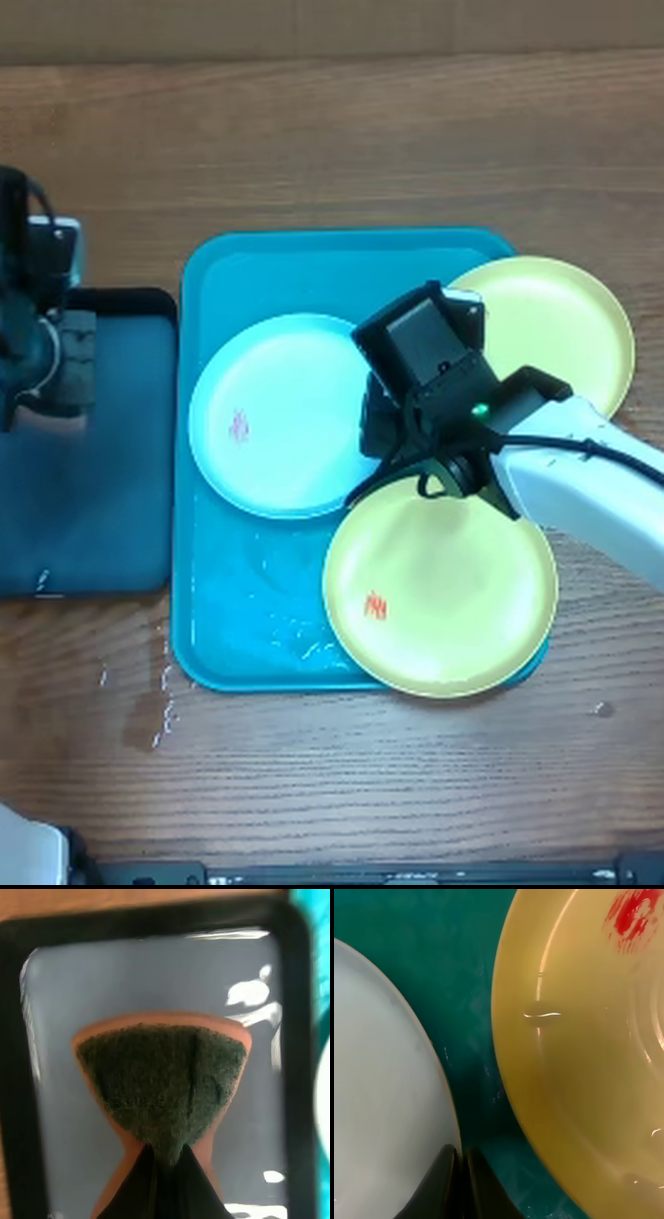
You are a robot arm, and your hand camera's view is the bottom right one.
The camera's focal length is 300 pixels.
Q1. What lateral correction lines the TCP up with the yellow-green plate at pixel x=645, y=1054?
A1. right: 6.9 centimeters

Q2. How much further along its pointing direction must the tool tip go to reach the level of the yellow-green plate at pixel x=645, y=1054?
A2. 2.8 centimeters

Q3. How big a vertical shift, in the end effector's frame, aims the gripper at the yellow-green plate at pixel x=645, y=1054?
A3. up: 2.5 centimeters

